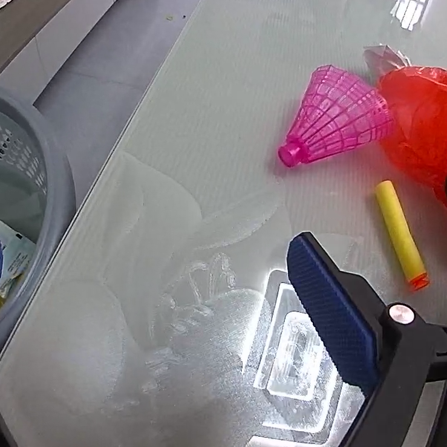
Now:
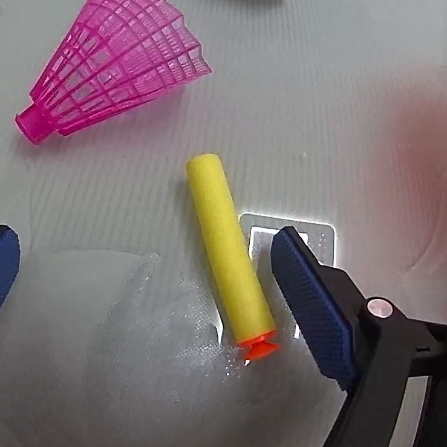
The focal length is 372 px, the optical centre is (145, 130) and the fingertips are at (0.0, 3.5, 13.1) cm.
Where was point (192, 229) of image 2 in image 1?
[378, 224]
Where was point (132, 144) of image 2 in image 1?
[339, 170]
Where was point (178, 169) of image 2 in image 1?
[367, 188]
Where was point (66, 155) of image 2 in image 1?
[302, 174]
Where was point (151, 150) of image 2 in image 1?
[350, 176]
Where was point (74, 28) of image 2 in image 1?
[314, 96]
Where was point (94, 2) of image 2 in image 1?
[326, 82]
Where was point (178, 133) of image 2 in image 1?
[362, 168]
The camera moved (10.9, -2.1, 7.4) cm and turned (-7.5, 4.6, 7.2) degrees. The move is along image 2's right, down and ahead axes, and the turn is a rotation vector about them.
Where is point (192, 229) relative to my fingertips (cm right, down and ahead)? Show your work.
Match in image 1: (378, 224)
Lens distortion: too large to triangulate
Depth by eye ≈ 12.4 cm
Right of the camera = (x - centre x) · depth / focal length = (192 - 145) · 12.4 / 372 = 1.6 cm
Down from the camera = (y - centre y) · depth / focal length = (229 - 130) · 12.4 / 372 = 3.3 cm
Offset = (right, down, depth) - fingertips = (1.6, 3.3, 12.4) - (0.0, 3.5, 13.1) = (1.6, -0.2, -0.7) cm
Would closing now pinch that exact spot? yes
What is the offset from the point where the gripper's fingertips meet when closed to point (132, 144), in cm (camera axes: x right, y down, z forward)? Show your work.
Match in image 1: (339, 170)
Lens distortion: too large to triangulate
Depth by eye ≈ 14.4 cm
Right of the camera = (x - centre x) · depth / focal length = (132 - 145) · 14.4 / 372 = -0.5 cm
Down from the camera = (y - centre y) · depth / focal length = (144 - 130) · 14.4 / 372 = 0.5 cm
Offset = (right, down, depth) - fingertips = (-0.5, 0.5, 14.4) - (0.0, 3.5, 13.1) = (-0.5, -3.0, 1.3) cm
Would closing now pinch that exact spot? no
